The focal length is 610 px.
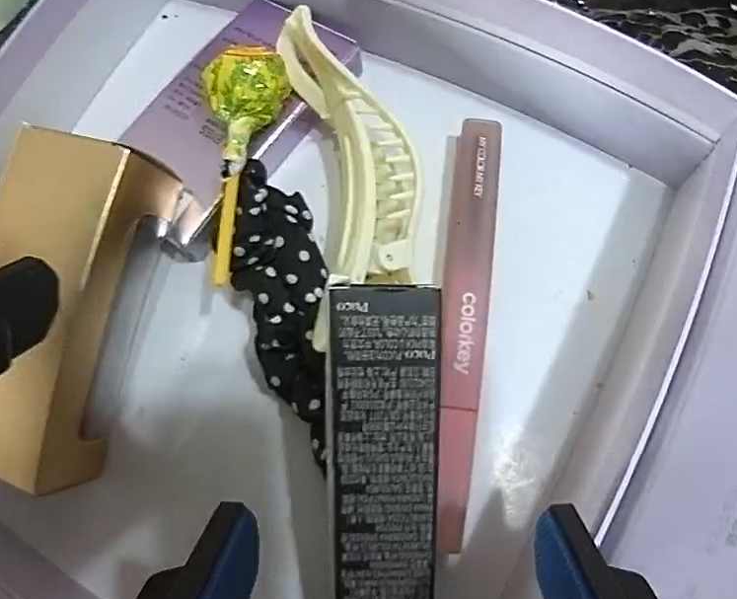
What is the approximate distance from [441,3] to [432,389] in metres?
0.116

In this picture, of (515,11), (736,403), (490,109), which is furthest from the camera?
(490,109)

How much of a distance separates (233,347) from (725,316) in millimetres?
139

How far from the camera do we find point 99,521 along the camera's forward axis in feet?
0.574

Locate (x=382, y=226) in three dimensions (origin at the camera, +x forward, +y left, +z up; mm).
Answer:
(170, -4, 21)

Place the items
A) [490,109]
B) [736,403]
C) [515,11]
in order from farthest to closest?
[490,109] → [515,11] → [736,403]

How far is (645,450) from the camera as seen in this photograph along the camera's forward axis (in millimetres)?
116

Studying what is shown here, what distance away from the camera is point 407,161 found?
0.586 ft

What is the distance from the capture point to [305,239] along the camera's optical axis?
174 mm

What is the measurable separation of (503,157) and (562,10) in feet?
0.190

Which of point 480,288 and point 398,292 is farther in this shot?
point 480,288

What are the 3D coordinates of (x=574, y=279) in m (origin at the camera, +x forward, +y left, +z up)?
(0.182, -0.064, 0.007)

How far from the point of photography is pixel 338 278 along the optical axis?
6.40 inches

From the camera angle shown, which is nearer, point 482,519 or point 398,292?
point 398,292

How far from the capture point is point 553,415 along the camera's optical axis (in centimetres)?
17.2

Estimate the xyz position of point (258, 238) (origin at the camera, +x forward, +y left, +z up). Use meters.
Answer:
(0.168, 0.031, 0.017)

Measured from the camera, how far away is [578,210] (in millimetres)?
188

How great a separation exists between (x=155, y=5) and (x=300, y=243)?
0.446 feet

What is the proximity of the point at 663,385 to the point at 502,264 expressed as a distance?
0.075 meters

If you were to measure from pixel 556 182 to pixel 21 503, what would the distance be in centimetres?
21.3

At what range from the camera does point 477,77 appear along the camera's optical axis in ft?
0.632

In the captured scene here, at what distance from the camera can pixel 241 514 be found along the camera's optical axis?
0.106 m

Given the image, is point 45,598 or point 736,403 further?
point 45,598
